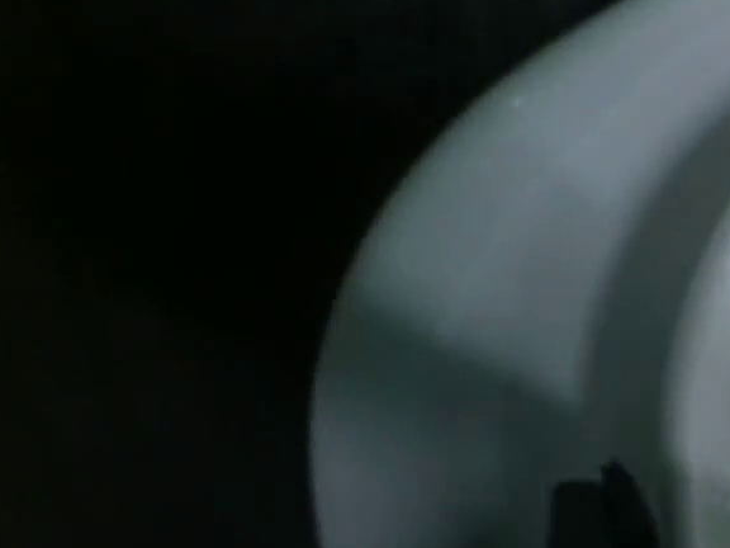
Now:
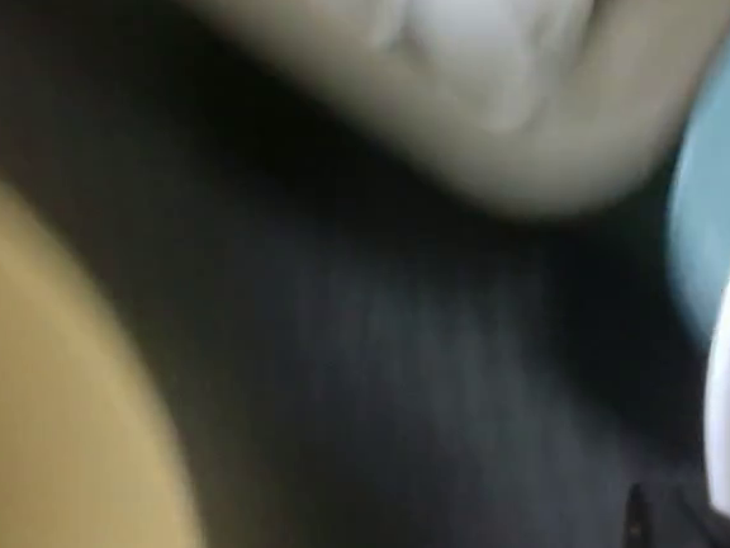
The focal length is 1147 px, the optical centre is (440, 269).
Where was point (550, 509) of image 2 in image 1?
out of view
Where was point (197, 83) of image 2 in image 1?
out of view
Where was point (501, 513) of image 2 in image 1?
out of view
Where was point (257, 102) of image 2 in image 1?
out of view
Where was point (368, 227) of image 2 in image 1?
out of view
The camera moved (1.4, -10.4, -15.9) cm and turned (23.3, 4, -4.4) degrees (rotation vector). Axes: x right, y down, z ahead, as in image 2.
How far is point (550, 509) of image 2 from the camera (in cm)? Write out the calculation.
In image 1: out of view, so can't triangulate
Depth by eye ≈ 29.9 cm
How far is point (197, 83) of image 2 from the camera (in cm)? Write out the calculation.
In image 1: out of view, so can't triangulate
Depth by eye ≈ 30.7 cm
